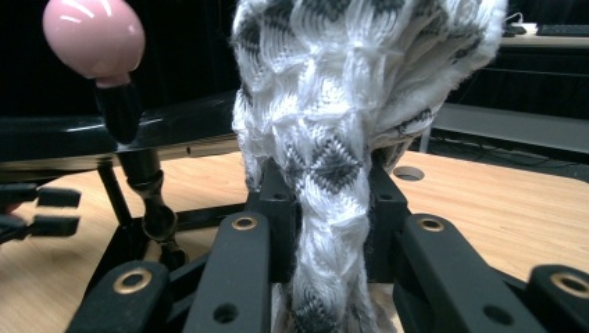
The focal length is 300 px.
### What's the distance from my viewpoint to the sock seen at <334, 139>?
7.2 cm

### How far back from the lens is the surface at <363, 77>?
7.1 cm

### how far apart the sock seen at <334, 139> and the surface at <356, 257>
3.0 cm

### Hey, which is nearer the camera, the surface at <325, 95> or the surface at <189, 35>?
The surface at <325, 95>

